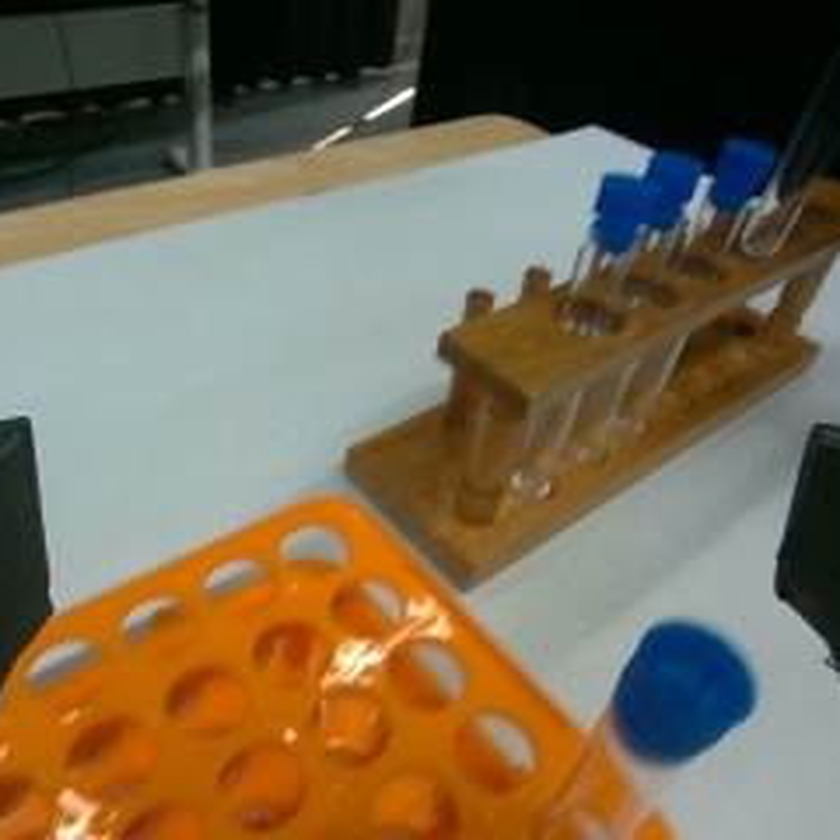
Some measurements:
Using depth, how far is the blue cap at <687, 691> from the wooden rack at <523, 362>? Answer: 11.9 centimetres.
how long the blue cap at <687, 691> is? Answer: 2.1 centimetres.
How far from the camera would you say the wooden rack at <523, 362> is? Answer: 21.0 centimetres.
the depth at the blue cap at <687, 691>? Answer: 10.4 centimetres.
